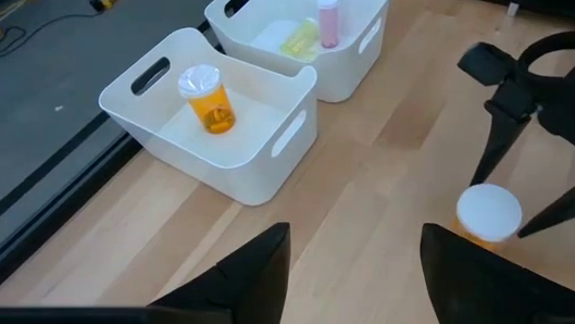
Query: What is the real-world size of the orange bottle near (202, 89) at its longest? Give it in centimetres.
Result: 7.6
Query: Can I get the width of the orange bottle near (202, 89)? Give it in centimetres.
Result: 3.7
Query: Which is nearer to us in this shot, the orange bottle near (202, 89) or the rounded white bin near (248, 169)?
Result: rounded white bin
